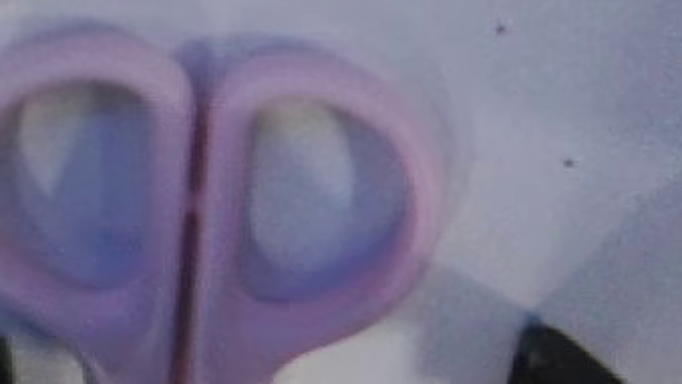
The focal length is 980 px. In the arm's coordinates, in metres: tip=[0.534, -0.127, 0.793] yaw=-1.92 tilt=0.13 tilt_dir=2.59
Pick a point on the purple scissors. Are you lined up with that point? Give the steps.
Purple scissors: at (180, 342)
Going straight down, the gripper lands at: (252, 360)
Error right in the image ≈ -0.008 m
Error up in the image ≈ 0.008 m
Image right, in the arm's axes = (cos(yaw), sin(yaw)) = (cos(-1.92), sin(-1.92)) = (-0.342, -0.940)
Image up, in the arm's axes = (-sin(yaw), cos(yaw)) = (0.940, -0.342)
Move = error right × image right + error up × image up = -0.008 × (-0.342, -0.940) + 0.008 × (0.940, -0.342) = (0.010, 0.005) m
Goal = tip + move = (0.534, -0.127) + (0.010, 0.005) = (0.544, -0.122) m
Distance to move = √(0.010² + 0.005²) = 0.011 m
Lined up (within 0.02 m)? 0.011 < 0.02, so yes
